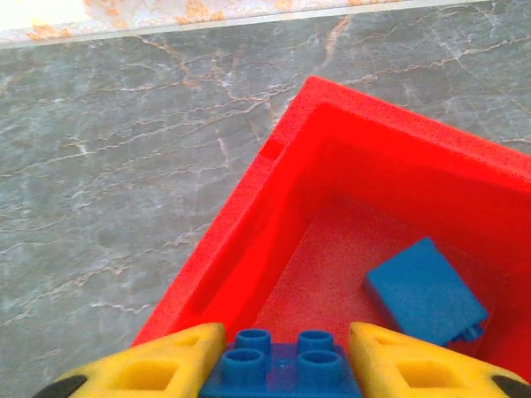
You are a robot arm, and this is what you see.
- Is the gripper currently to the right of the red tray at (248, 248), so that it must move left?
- Yes
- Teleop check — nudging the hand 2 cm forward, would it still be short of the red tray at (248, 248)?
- Yes
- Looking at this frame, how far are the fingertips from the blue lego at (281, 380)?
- 2.1 cm
